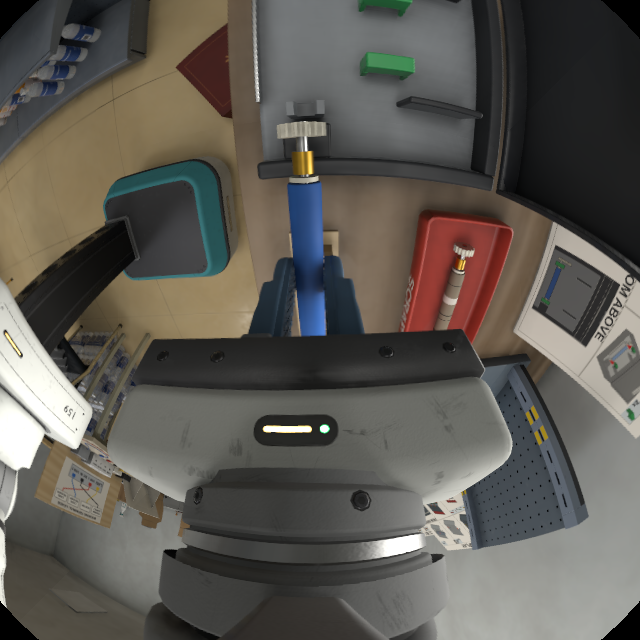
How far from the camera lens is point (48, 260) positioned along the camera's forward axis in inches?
39.09

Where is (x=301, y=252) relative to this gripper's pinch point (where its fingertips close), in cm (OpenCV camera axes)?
(-0.4, -0.6, -2.3)

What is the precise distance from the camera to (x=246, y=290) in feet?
3.994

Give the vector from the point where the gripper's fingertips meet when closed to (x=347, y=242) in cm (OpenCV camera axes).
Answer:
(3.5, -4.9, 9.9)

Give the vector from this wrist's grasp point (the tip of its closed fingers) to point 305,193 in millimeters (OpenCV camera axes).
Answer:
(-1, -31, -44)

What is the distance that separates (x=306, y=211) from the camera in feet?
0.402

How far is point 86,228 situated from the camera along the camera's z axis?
918 mm

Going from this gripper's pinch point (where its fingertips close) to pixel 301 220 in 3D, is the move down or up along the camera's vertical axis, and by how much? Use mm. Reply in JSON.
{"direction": "up", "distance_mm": 20}

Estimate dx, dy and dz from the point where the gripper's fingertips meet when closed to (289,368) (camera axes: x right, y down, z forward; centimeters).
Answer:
(-0.2, 4.5, -9.1)

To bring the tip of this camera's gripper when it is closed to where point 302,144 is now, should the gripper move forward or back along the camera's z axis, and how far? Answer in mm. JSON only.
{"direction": "back", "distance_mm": 55}

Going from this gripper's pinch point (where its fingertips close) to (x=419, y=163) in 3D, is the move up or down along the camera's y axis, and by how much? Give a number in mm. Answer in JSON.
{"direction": "up", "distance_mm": 78}

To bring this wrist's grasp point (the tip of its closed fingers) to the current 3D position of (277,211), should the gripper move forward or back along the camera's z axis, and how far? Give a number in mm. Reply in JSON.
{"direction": "forward", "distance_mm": 76}

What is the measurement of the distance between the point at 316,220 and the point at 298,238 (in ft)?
0.046

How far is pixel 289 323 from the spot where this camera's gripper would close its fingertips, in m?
0.049

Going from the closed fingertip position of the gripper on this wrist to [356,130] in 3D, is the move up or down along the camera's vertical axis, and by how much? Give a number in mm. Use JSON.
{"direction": "up", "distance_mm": 107}

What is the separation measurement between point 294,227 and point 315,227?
0.037 ft

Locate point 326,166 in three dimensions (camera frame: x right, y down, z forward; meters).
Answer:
(0.004, -0.102, 0.150)

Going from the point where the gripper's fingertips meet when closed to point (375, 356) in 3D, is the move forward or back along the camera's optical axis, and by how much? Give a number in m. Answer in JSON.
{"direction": "back", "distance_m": 0.089}

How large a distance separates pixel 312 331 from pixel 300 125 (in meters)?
0.126

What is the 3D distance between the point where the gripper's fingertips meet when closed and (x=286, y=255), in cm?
11.8
